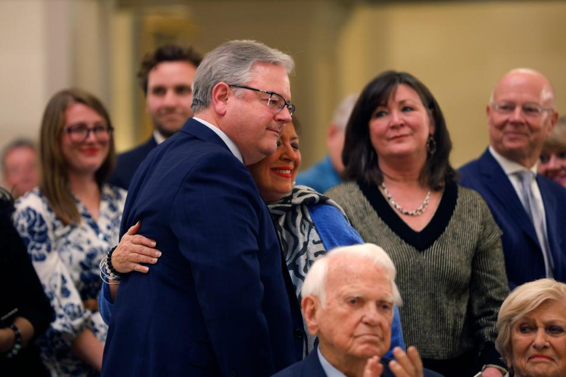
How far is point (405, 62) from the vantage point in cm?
1422

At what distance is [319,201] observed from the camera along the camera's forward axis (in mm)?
5627

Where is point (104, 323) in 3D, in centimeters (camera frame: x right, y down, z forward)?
(-85, 64, 719)

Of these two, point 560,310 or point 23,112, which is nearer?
point 560,310

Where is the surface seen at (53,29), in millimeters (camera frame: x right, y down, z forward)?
(-1864, -1295, 12251)

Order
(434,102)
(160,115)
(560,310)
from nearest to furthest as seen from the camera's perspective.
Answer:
(560,310) < (434,102) < (160,115)

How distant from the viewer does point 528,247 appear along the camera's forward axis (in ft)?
22.7

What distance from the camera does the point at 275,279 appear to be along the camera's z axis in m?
4.88

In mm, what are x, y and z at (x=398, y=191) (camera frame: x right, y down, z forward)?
(514, 14, 6690)

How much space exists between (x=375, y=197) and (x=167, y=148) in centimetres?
165

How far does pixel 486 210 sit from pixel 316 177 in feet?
11.4

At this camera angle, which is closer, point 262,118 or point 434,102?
point 262,118

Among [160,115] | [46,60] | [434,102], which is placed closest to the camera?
[434,102]

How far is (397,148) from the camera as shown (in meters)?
6.63

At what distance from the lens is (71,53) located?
40.9ft

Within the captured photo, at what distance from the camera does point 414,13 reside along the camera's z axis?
46.6ft

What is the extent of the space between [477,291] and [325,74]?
293 inches

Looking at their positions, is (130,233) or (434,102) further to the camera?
(434,102)

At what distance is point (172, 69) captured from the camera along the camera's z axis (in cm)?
866

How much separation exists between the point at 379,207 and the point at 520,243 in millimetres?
803

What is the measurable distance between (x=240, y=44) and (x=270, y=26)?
854 centimetres

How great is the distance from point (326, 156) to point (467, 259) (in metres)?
4.41

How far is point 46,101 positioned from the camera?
39.7 feet
